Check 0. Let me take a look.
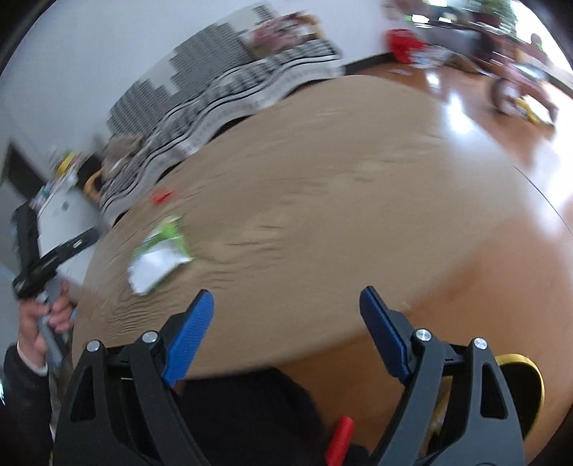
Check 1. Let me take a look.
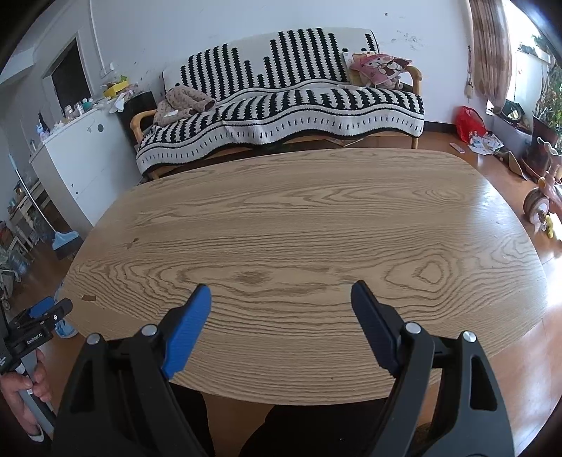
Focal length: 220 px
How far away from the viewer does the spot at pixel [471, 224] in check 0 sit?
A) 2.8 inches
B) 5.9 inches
B
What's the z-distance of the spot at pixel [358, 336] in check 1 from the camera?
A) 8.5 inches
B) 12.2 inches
A
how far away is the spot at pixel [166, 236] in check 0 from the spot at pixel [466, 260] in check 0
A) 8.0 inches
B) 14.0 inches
B
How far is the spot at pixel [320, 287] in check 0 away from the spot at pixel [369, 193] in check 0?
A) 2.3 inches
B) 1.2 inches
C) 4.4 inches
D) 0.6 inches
C
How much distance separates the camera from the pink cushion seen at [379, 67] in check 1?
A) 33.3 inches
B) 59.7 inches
A
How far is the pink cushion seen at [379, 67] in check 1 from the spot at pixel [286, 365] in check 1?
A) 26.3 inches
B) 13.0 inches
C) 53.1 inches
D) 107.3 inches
C
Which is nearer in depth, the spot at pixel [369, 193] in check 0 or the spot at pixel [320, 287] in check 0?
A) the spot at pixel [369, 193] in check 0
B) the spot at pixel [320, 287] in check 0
B
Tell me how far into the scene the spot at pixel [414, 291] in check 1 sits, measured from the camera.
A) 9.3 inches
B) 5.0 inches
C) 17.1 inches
A
